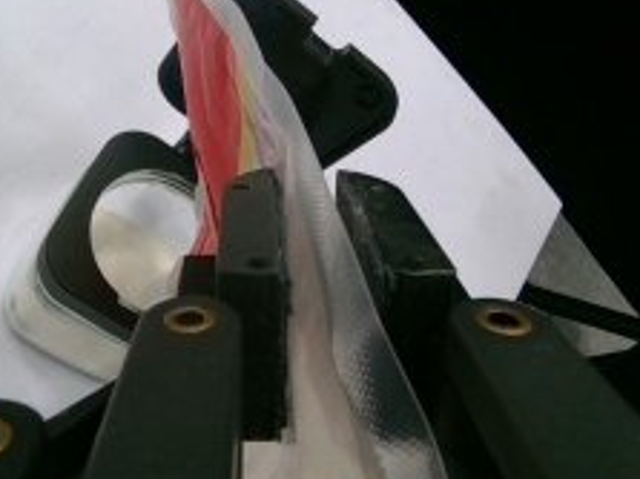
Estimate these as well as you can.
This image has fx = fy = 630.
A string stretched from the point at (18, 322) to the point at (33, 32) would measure 15.8 cm.
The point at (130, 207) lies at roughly 31.1 cm from the camera.
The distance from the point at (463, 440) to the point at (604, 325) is 154.9 cm.
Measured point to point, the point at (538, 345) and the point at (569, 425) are 1.3 cm apart.
